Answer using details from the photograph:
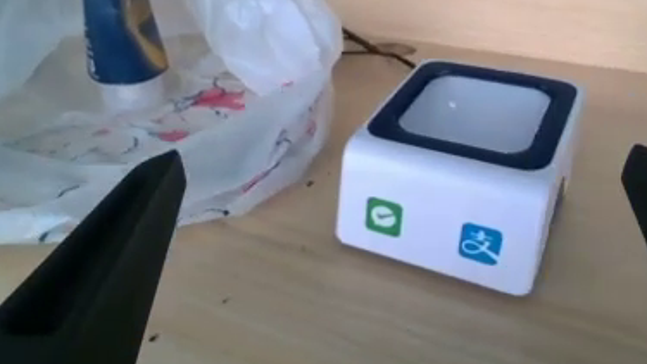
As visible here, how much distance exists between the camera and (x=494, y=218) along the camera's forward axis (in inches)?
9.18

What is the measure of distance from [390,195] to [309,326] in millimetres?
68

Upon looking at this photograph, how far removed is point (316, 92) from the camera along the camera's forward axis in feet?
1.243

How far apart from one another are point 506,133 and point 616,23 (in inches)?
13.15

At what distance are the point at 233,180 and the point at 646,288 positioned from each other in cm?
21.4

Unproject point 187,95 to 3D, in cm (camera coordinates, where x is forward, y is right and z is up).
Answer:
(46.6, -11.0, 7.0)

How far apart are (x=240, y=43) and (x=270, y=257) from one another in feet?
0.811

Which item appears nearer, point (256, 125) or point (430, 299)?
point (430, 299)

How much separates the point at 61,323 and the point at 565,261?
24.4 centimetres

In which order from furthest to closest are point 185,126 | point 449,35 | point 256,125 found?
1. point 449,35
2. point 185,126
3. point 256,125

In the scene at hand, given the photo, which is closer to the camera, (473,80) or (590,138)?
(473,80)

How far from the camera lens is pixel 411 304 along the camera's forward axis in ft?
0.807

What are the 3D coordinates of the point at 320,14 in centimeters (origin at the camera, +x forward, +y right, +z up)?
(44.7, -0.2, 13.2)

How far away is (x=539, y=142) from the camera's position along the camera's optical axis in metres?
0.246

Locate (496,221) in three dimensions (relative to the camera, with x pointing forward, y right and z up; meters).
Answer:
(0.233, 0.073, -0.017)

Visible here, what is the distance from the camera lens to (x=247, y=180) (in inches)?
12.37

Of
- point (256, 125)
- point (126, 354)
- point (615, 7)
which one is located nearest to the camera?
point (126, 354)

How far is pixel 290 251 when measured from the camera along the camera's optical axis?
0.929ft

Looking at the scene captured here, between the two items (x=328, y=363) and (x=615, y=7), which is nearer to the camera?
(x=328, y=363)

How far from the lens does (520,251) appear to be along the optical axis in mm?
231

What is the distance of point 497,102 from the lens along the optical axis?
0.281 m

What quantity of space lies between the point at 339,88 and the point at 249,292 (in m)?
0.262

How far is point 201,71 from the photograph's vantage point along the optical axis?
1.576 ft
